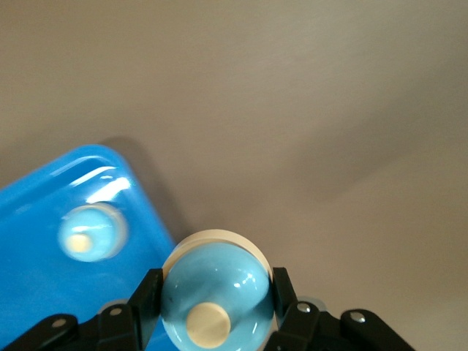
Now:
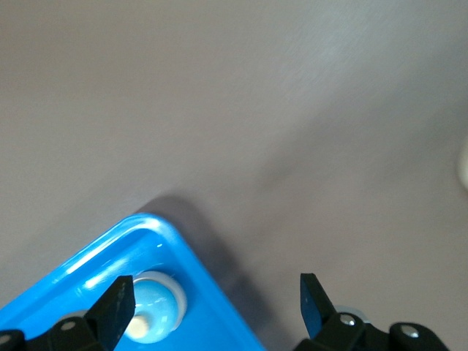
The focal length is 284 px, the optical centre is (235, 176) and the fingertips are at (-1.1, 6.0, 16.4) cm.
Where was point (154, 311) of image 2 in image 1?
[94, 233]
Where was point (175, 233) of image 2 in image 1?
[124, 164]
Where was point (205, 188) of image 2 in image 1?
[156, 141]
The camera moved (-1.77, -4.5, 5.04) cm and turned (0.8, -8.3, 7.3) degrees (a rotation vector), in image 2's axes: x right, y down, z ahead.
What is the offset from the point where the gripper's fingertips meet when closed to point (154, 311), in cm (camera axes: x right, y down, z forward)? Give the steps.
Match in image 1: (94, 233)
Lens distortion: small
Corrected for the turn = (94, 233) rotated by (-0.8, 8.3, -7.3) degrees = (150, 248)
Shift in y = 248 - 311 = -63 px
Pixels from centre = 248 - 176 = 72 px
Depth = (focal length * move down - pixels from centre * move ahead) / shift = (284 * (-4.5) - 72 * 5.04) / (-63) = (-1278 - 362.88) / (-63) = -1640.88 / (-63) = 26.0 cm
Right of the camera = (x - centre x) * depth / focal length = (154 - 235) * 26.0 / 284 = -7.4 cm
Down from the camera = (y - centre y) * depth / focal length = (311 - 176) * 26.0 / 284 = 12.4 cm
Offset = (right, down, depth) - fingertips = (-7.4, 12.4, 26.0) - (-1.1, 6.0, 16.4) = (-6.3, 6.4, 9.6) cm
Between the fingers? no
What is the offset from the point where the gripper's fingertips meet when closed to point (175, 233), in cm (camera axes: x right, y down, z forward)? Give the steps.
Match in image 1: (124, 164)
Lens distortion: small
Corrected for the turn = (124, 164) rotated by (-0.8, 8.3, -7.3) degrees = (169, 179)
Shift in y = 179 - 233 = -54 px
Pixels from centre = 179 - 176 = 3 px
Depth = (focal length * move down - pixels from centre * move ahead) / shift = (284 * (-4.5) - 3 * 5.04) / (-54) = (-1278 - 15.12) / (-54) = -1293.12 / (-54) = 23.9 cm
Right of the camera = (x - centre x) * depth / focal length = (175 - 235) * 23.9 / 284 = -5.0 cm
Down from the camera = (y - centre y) * depth / focal length = (233 - 176) * 23.9 / 284 = 4.8 cm
Offset = (right, down, depth) - fingertips = (-5.0, 4.8, 23.9) - (-1.1, 6.0, 16.4) = (-3.9, -1.2, 7.5) cm
Between the fingers? no
